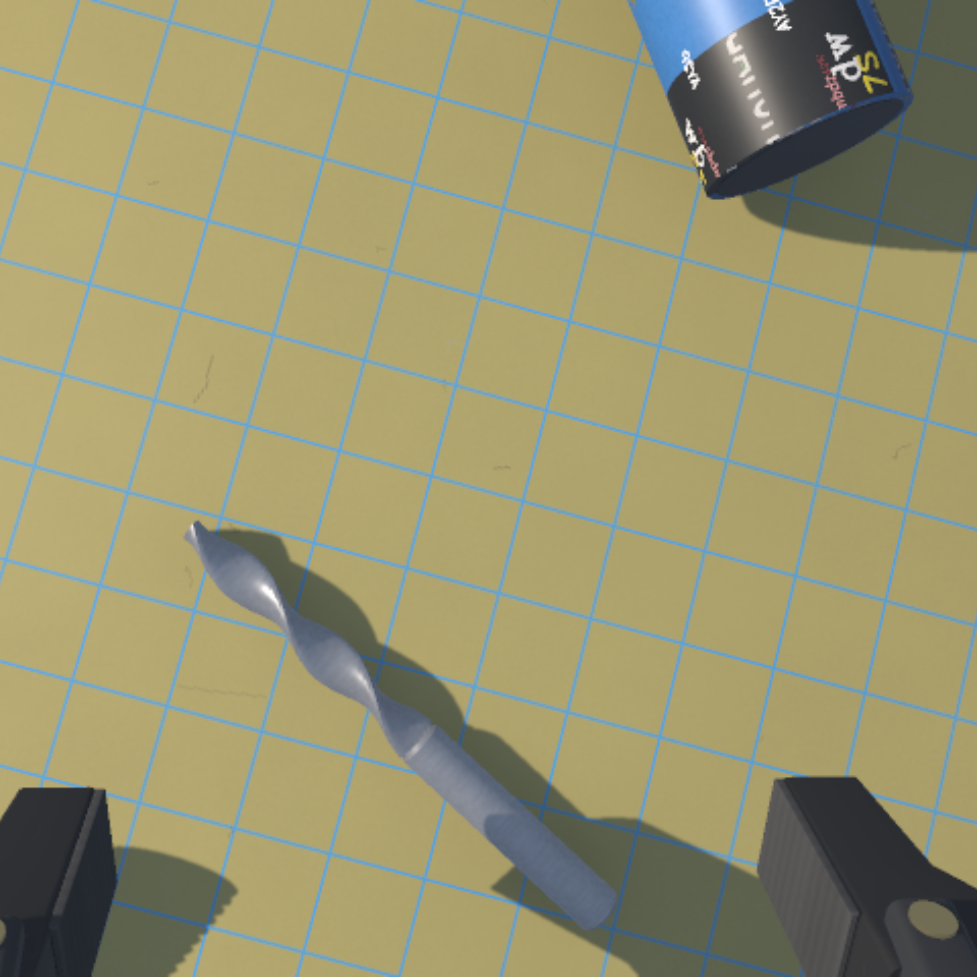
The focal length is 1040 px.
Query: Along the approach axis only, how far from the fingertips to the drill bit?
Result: Approximately 3.3 cm
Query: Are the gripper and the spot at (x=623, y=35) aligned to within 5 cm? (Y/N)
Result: N
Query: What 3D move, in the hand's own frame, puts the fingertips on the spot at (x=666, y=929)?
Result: 4.0 cm right, 4.3 cm down, 2.3 cm forward
